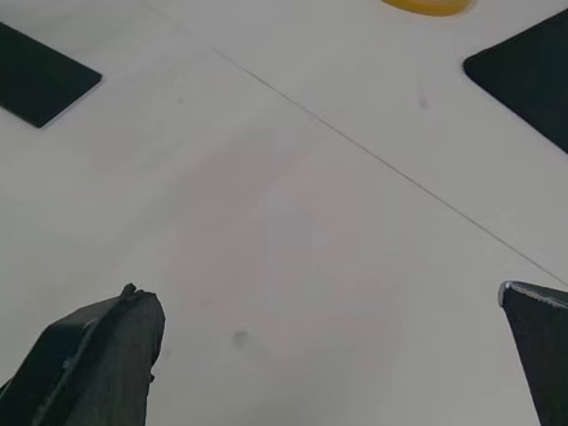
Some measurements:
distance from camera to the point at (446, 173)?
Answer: 30.1 cm
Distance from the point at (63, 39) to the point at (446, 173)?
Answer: 24.7 cm
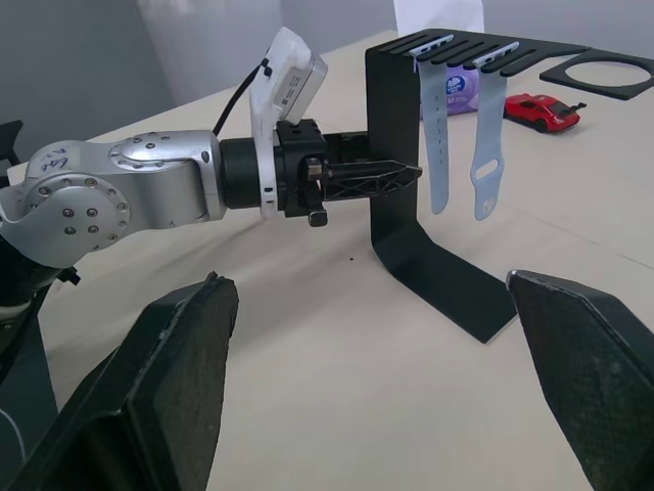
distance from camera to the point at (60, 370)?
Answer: 28.8 cm
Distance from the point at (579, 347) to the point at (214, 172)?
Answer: 21.7 cm
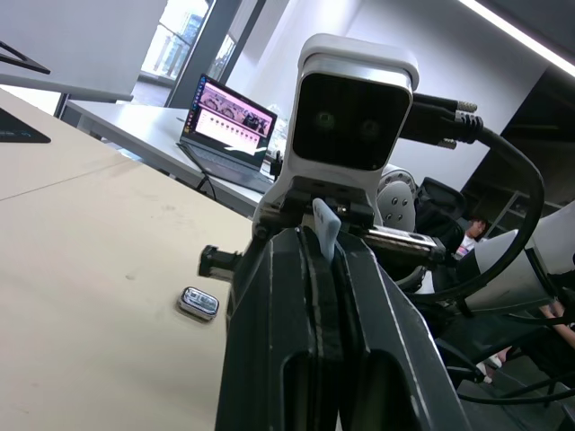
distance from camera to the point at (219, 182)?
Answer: 95.2 cm
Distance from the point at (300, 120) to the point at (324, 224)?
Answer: 7.5 cm
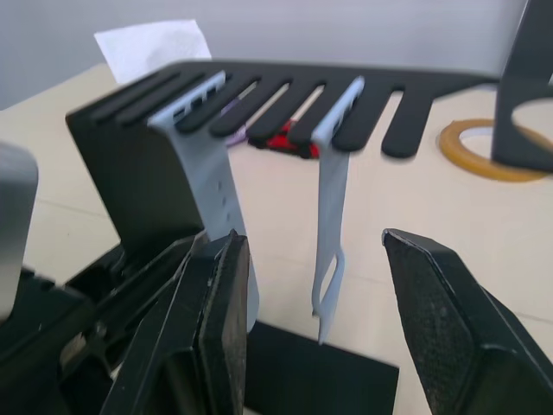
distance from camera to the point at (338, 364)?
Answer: 19.8 cm
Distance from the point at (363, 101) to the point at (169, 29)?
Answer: 38.2 cm
